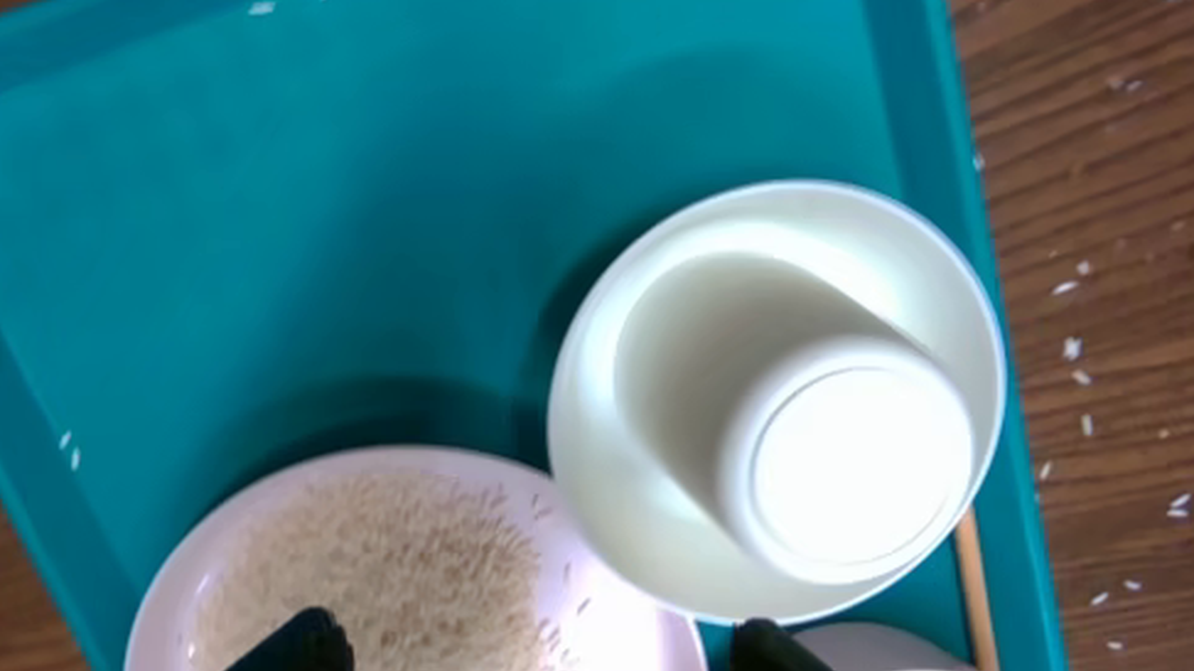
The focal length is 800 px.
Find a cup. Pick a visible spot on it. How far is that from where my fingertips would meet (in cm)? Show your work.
Where the fingertips would meet: at (532, 651), depth ≈ 9.5 cm
Cup: at (797, 414), depth ≈ 16.4 cm
Ahead = object depth − fingertip depth = 16.4 − 9.5 = 6.9 cm
Right of the fingertips ≈ 5.4 cm
Down from the fingertips ≈ -2.4 cm
Distance = √(ahead² + right² + down²) = √(6.9² + 5.4² + (-2.4)²) = 9.1 cm
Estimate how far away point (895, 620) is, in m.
0.273
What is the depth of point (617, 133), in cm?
23.2
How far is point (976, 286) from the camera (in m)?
0.197
